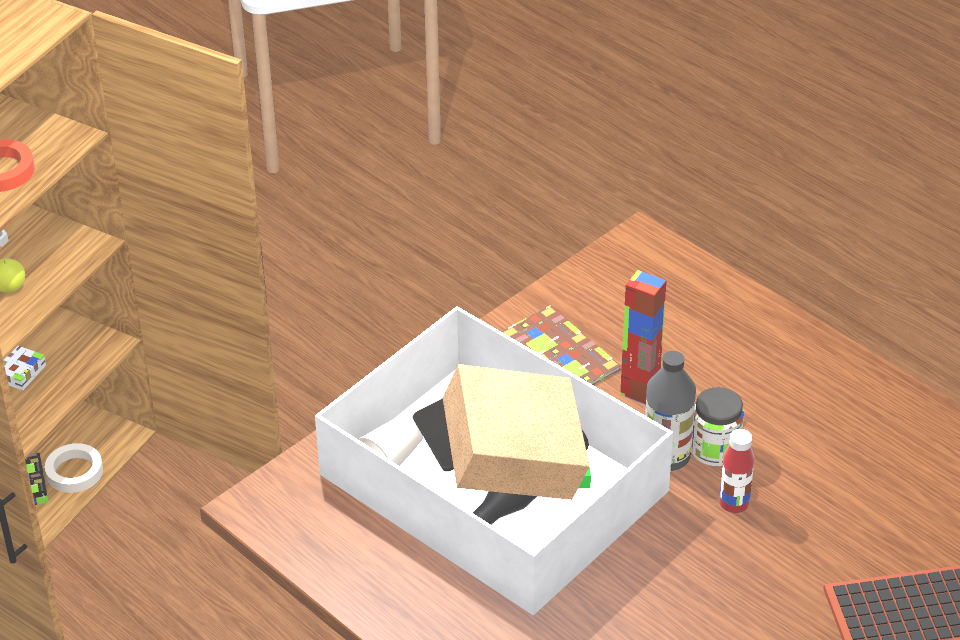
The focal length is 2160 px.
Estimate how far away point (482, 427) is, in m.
2.913
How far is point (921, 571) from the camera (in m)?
2.940
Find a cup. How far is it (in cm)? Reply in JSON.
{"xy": [395, 439], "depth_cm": 306.4}
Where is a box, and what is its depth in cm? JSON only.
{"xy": [515, 432], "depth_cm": 292.6}
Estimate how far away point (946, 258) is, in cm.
466.7
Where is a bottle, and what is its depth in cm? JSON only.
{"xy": [737, 472], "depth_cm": 298.5}
